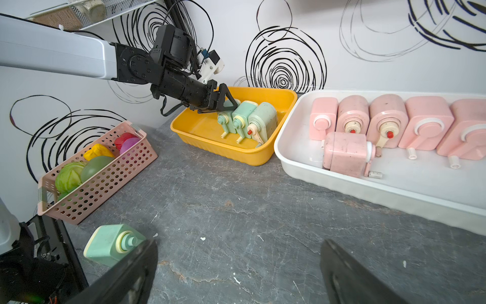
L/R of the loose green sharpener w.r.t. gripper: Left.
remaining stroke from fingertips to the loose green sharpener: 0.136 m.
